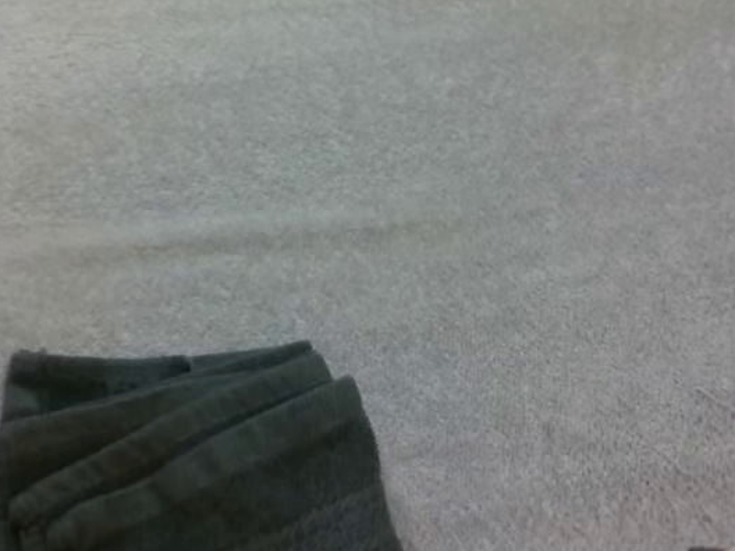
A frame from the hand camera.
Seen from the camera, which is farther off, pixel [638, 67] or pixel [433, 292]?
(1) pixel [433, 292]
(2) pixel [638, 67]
2
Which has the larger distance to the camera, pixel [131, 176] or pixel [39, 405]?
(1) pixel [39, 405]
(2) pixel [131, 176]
2
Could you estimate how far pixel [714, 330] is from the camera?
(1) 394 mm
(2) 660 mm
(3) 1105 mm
1
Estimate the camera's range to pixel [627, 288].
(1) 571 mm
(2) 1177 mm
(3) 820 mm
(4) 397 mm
4
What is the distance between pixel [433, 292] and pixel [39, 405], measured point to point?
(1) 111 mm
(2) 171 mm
2
